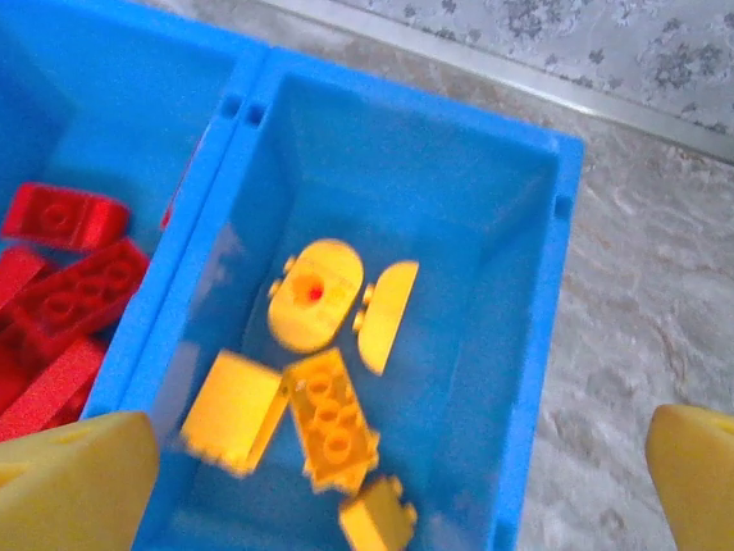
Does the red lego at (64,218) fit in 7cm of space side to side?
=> yep
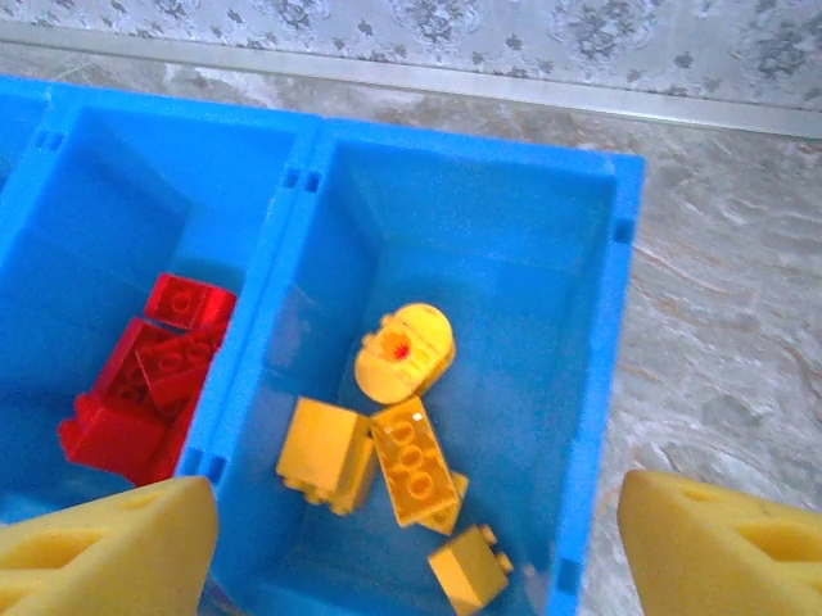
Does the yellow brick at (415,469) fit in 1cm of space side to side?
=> nope
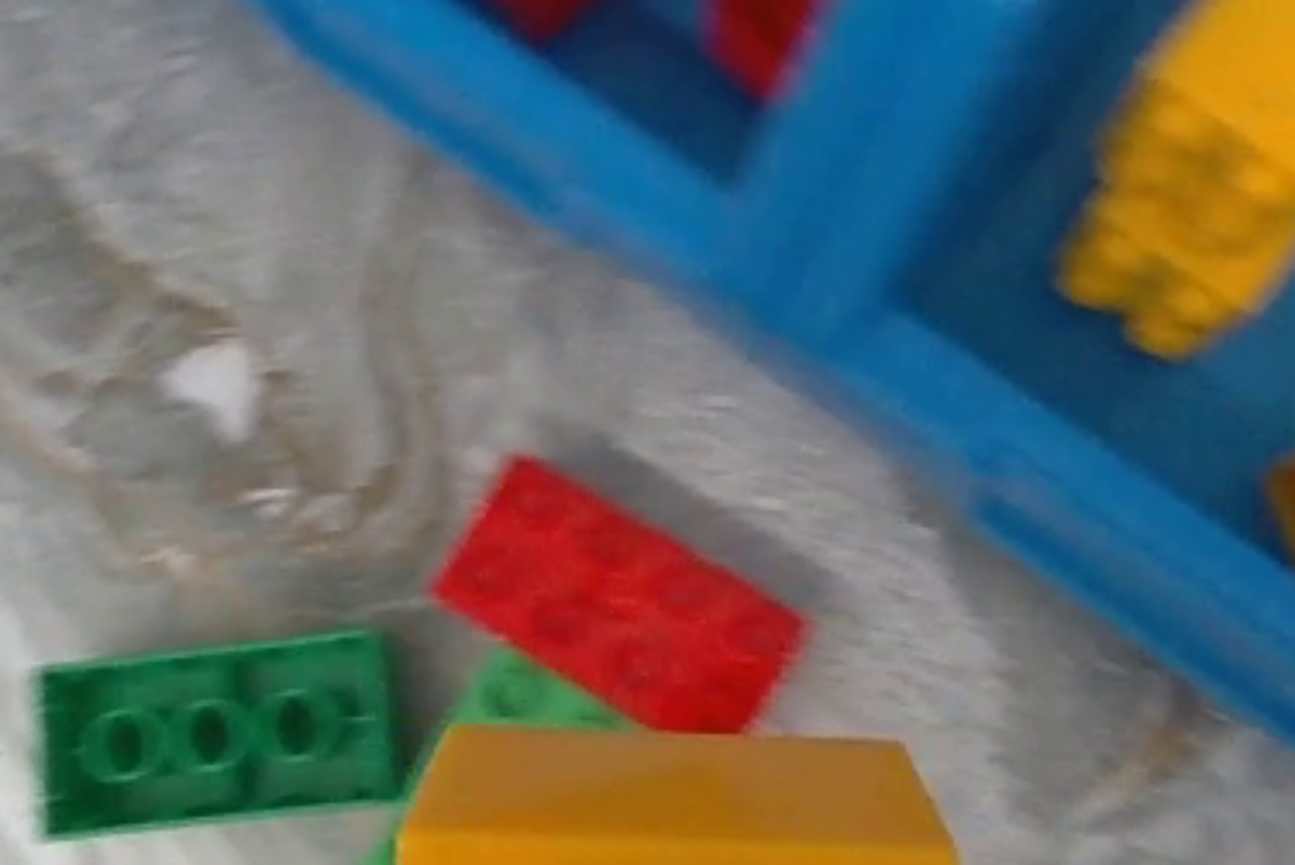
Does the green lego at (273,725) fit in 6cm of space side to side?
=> yep
